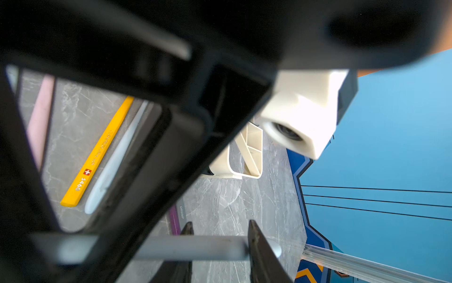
The white divided toothbrush holder near column 252, row 151 lies roughly 15.0 centimeters from the fingertips.
